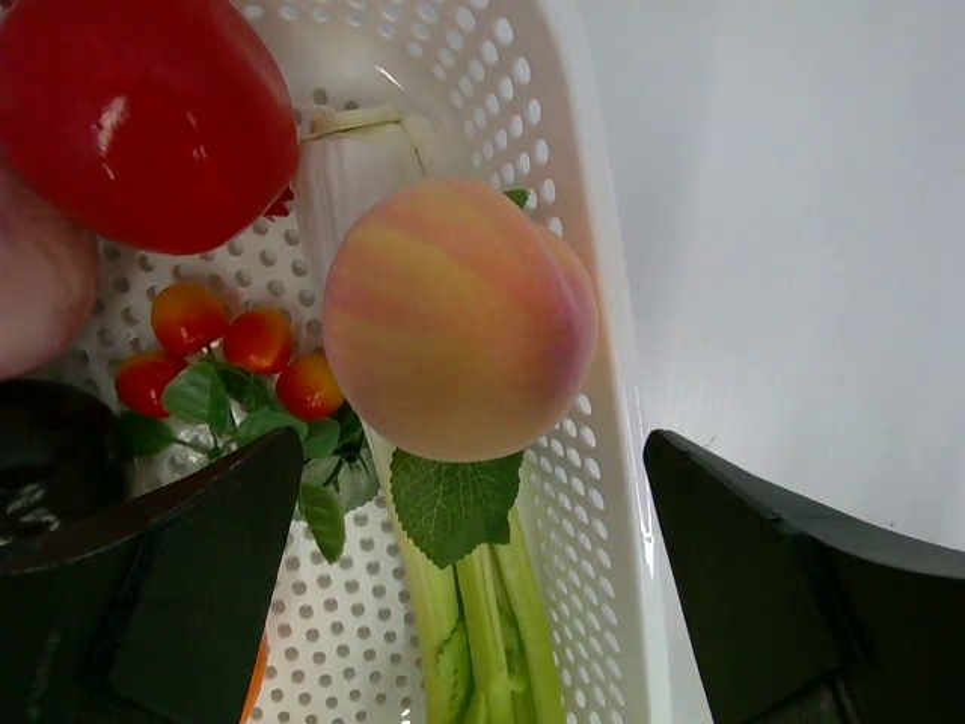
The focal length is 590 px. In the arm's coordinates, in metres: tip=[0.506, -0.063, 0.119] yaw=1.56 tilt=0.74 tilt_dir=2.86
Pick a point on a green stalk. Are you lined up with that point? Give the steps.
Green stalk: at (517, 573)
Spot straight below the gripper: (477, 443)
Offset right in the picture ≈ 0.035 m
Offset up in the picture ≈ -0.080 m
Picture right, in the arm's axes = (cos(yaw), sin(yaw)) = (cos(1.56), sin(1.56)) = (0.011, 1.000)
Picture up, in the arm's axes = (-sin(yaw), cos(yaw)) = (-1.000, 0.011)
Move = offset right × picture right + offset up × picture up = 0.035 × (0.011, 1.000) + (-0.080) × (-1.000, 0.011) = (0.080, 0.034) m
Goal = tip + move = (0.506, -0.063) + (0.080, 0.034) = (0.586, -0.029) m
Distance to move = √(0.080² + 0.034²) = 0.087 m
Lined up (within 0.02 m)? 0.087 ≥ 0.02, so no
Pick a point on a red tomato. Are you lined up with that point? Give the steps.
Red tomato: at (142, 377)
Spot straight below the gripper: (477, 443)
Offset right in the picture ≈ -0.101 m
Offset up in the picture ≈ 0.007 m
Picture right, in the arm's axes = (cos(yaw), sin(yaw)) = (cos(1.56), sin(1.56)) = (0.011, 1.000)
Picture up, in the arm's axes = (-sin(yaw), cos(yaw)) = (-1.000, 0.011)
Move = offset right × picture right + offset up × picture up = -0.101 × (0.011, 1.000) + 0.007 × (-1.000, 0.011) = (-0.008, -0.101) m
Goal = tip + move = (0.506, -0.063) + (-0.008, -0.101) = (0.498, -0.164) m
Distance to move = √((-0.008)² + (-0.101)²) = 0.101 m
Lined up (within 0.02 m)? 0.101 ≥ 0.02, so no
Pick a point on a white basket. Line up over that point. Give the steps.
White basket: at (498, 71)
Spot straight below the gripper: (477, 443)
Offset right in the picture ≈ 0.015 m
Offset up in the picture ≈ 0.104 m
Picture right, in the arm's axes = (cos(yaw), sin(yaw)) = (cos(1.56), sin(1.56)) = (0.011, 1.000)
Picture up, in the arm's axes = (-sin(yaw), cos(yaw)) = (-1.000, 0.011)
Move = offset right × picture right + offset up × picture up = 0.015 × (0.011, 1.000) + 0.104 × (-1.000, 0.011) = (-0.104, 0.016) m
Goal = tip + move = (0.506, -0.063) + (-0.104, 0.016) = (0.402, -0.047) m
Distance to move = √((-0.104)² + 0.016²) = 0.105 m
Lined up before moving (within 0.02 m)? 0.105 ≥ 0.02, so no
